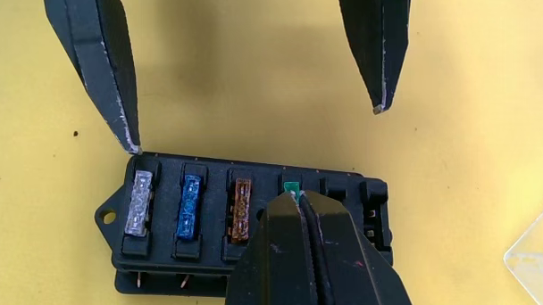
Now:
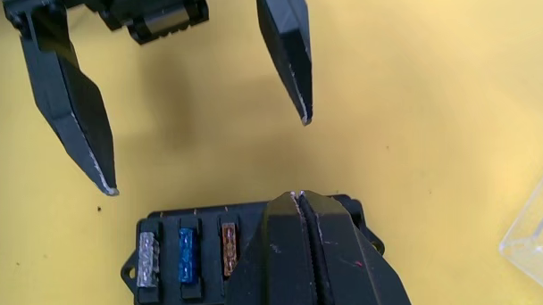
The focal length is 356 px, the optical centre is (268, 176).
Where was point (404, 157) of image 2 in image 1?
[430, 143]
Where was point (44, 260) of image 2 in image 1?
out of view
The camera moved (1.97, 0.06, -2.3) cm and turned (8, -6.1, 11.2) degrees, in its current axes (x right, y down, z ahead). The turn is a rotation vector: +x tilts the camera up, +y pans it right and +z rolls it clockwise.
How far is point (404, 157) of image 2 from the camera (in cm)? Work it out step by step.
Same point in image 1: (430, 143)
Lens distortion: small
Corrected for the turn = (430, 143) rotated by (-8, 6.1, -11.2) degrees = (471, 156)
Parallax in x = 471 - 404 = 67 px
Pixels from centre = 471 - 268 = 203 px
Depth = (focal length · move right - pixels from centre · move ahead) / parallax = (356 · 1.97 - 203 · (-2.3)) / 67 = (701.32 - (-466.9)) / 67 = 1168.22 / 67 = 17.4 cm
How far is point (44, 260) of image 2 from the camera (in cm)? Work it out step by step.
Same point in image 1: out of view, so can't triangulate
Depth ≈ 15.2 cm
